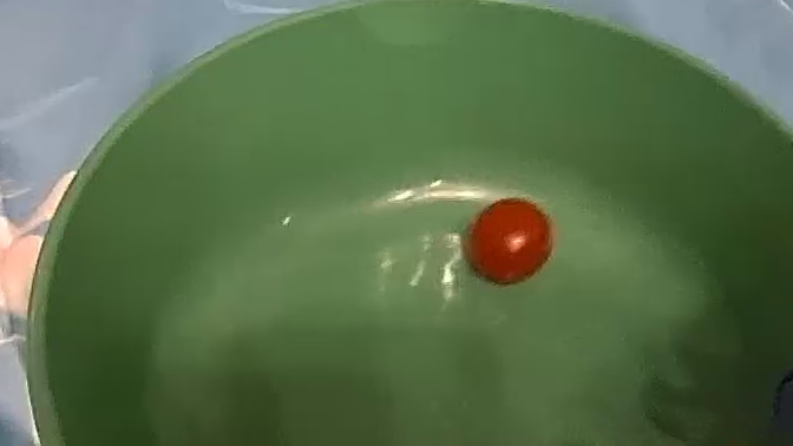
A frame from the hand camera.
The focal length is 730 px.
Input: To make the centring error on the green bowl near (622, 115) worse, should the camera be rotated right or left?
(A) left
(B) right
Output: A
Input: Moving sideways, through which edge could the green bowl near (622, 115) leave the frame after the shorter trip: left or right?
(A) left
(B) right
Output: B
